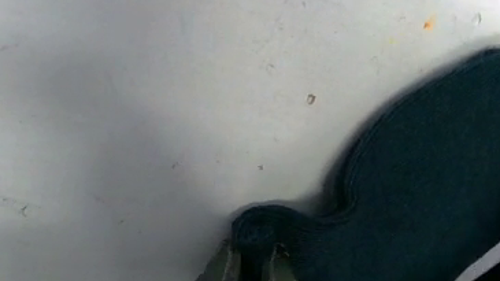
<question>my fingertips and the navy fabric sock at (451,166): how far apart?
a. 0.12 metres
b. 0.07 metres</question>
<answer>b</answer>
